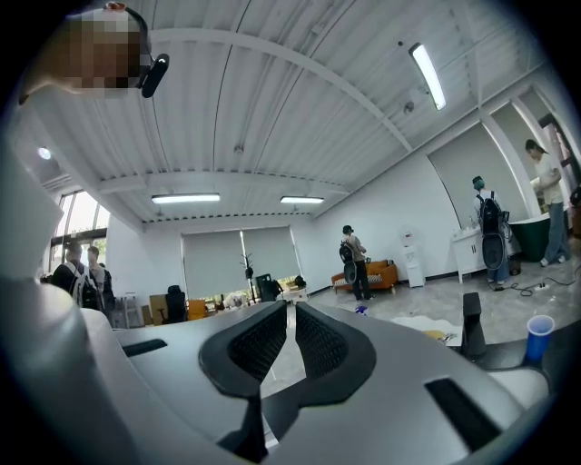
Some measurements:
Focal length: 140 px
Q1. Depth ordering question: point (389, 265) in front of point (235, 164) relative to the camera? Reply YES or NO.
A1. NO

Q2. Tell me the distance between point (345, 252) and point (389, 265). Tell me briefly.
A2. Best guess: 124 cm.

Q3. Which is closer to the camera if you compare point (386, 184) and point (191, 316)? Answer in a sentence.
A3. It looks like point (191, 316) is nearer.

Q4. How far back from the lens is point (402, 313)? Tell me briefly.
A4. Around 153 cm.

